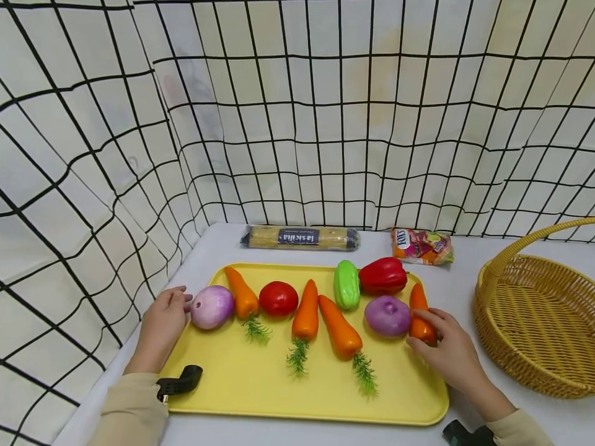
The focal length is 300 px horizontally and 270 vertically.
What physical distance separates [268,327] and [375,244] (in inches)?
12.37

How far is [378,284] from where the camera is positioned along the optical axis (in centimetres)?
56.2

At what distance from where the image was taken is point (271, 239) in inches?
27.78

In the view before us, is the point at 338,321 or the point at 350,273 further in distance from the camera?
the point at 350,273

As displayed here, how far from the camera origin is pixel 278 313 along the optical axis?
0.540 m

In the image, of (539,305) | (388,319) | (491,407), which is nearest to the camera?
(491,407)

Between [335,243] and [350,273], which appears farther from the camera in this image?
[335,243]

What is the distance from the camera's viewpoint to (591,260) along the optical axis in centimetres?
59.9

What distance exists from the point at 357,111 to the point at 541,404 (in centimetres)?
61.7

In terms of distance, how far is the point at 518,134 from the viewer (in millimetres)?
517

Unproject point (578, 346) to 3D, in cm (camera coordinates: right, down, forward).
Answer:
(47.3, 23.3, 44.9)

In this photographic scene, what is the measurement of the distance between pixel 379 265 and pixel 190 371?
363mm

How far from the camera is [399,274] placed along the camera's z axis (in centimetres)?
55.4

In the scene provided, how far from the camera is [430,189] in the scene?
660 millimetres

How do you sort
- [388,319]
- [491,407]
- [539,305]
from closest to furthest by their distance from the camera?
[491,407] → [388,319] → [539,305]

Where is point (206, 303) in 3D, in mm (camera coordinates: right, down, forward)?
(-147, 147, 522)

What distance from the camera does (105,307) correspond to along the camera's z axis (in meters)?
0.482

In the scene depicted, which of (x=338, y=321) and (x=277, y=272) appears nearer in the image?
(x=338, y=321)

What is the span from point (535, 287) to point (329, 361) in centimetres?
44.6

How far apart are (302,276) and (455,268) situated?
339mm

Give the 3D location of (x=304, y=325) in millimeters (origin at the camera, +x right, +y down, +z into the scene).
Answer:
(12, 189, 505)

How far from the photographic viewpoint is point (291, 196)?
73.7cm

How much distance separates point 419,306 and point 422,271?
0.124m
